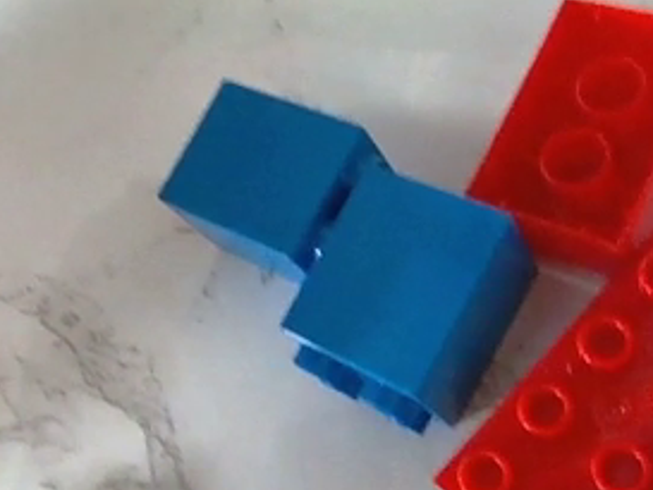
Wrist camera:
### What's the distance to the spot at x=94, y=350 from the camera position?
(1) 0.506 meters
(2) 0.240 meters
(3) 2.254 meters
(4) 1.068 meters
2

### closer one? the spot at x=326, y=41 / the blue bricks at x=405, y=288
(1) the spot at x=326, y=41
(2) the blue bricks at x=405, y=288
2

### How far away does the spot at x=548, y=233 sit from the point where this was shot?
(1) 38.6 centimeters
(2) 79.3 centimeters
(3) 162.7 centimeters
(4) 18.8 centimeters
4

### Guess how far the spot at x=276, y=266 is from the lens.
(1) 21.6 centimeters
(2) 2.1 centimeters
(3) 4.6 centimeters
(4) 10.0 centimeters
1

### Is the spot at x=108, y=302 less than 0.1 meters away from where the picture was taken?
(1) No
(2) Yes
1

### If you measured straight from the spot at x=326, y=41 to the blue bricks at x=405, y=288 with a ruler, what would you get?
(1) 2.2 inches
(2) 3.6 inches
2

